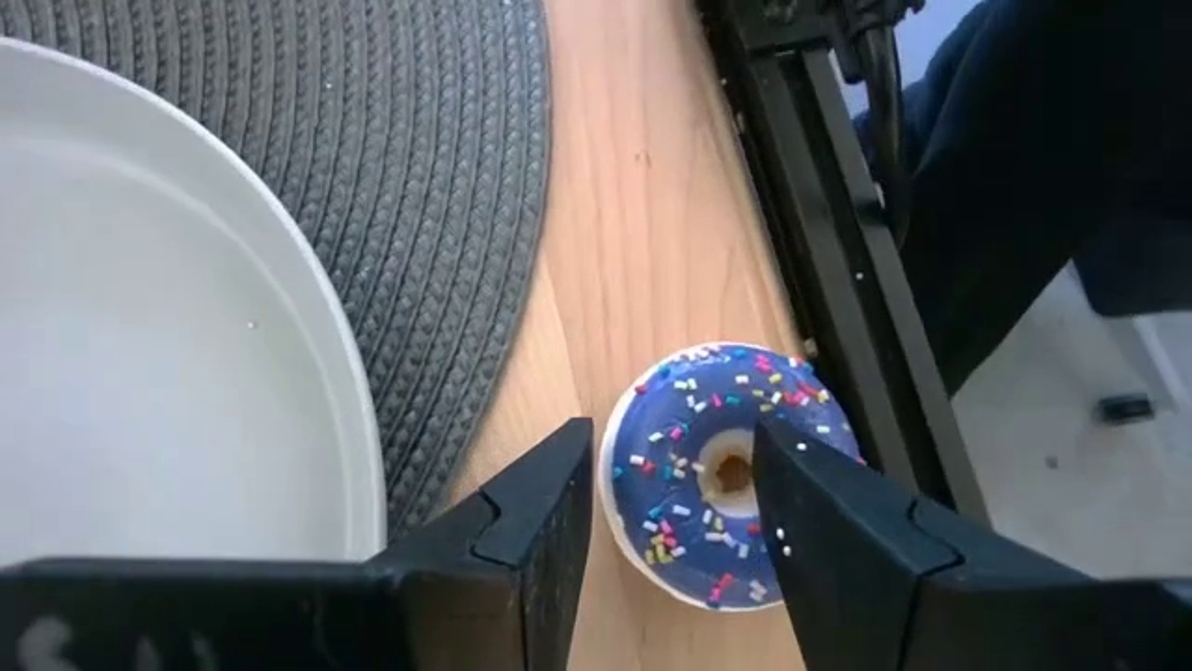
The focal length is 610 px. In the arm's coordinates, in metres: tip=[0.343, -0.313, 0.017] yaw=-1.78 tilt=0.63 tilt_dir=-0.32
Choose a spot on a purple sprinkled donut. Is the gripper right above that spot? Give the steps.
Purple sprinkled donut: at (697, 489)
Going straight down, the gripper lands at: (652, 449)
Offset right in the image ≈ 0.010 m
Offset up in the image ≈ -0.007 m
Image right, in the arm's axes = (cos(yaw), sin(yaw)) = (cos(-1.78), sin(-1.78)) = (-0.208, -0.978)
Image up, in the arm's axes = (-sin(yaw), cos(yaw)) = (0.978, -0.208)
Move = offset right × image right + offset up × image up = 0.010 × (-0.208, -0.978) + (-0.007) × (0.978, -0.208) = (-0.009, -0.008) m
New position = tip + move = (0.343, -0.313) + (-0.009, -0.008) = (0.334, -0.321) m
Distance to move = √((-0.009)² + (-0.008)²) = 0.012 m
Lined up (within 0.02 m)? 0.012 < 0.02, so yes
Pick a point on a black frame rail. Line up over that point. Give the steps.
Black frame rail: at (839, 205)
Going straight down, the gripper lands at: (652, 449)
Offset right in the image ≈ 0.047 m
Offset up in the image ≈ 0.058 m
Image right, in the arm's axes = (cos(yaw), sin(yaw)) = (cos(-1.78), sin(-1.78)) = (-0.208, -0.978)
Image up, in the arm's axes = (-sin(yaw), cos(yaw)) = (0.978, -0.208)
Move = offset right × image right + offset up × image up = 0.047 × (-0.208, -0.978) + 0.058 × (0.978, -0.208) = (0.047, -0.058) m
New position = tip + move = (0.343, -0.313) + (0.047, -0.058) = (0.390, -0.371) m
Distance to move = √(0.047² + (-0.058)²) = 0.075 m
Lined up to begin with (within 0.02 m)? 0.075 ≥ 0.02, so no
